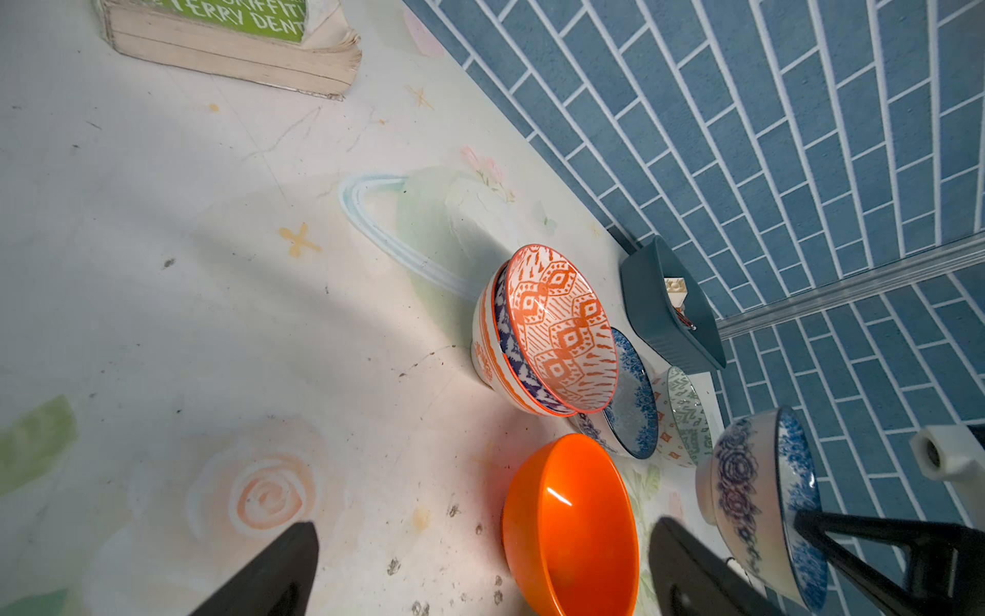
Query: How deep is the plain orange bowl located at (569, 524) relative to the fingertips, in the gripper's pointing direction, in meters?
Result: Looks like 0.112 meters.
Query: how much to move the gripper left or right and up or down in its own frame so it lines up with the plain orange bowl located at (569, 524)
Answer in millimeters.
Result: It's 68 millimeters right and 159 millimeters down.
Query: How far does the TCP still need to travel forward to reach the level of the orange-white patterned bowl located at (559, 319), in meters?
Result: 0.204 meters.
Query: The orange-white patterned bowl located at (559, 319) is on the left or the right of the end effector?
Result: Right.
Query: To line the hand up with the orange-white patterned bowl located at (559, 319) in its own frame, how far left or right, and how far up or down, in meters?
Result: Go 0.066 meters right and 0.039 meters down.
